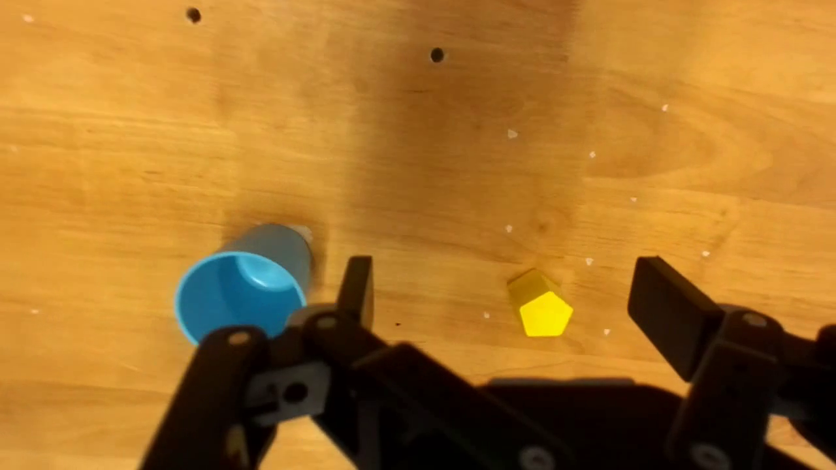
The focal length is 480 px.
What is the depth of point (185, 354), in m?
0.401
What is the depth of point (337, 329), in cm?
11.1
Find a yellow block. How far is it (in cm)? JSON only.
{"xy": [544, 309], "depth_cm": 35.4}
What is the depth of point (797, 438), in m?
0.451
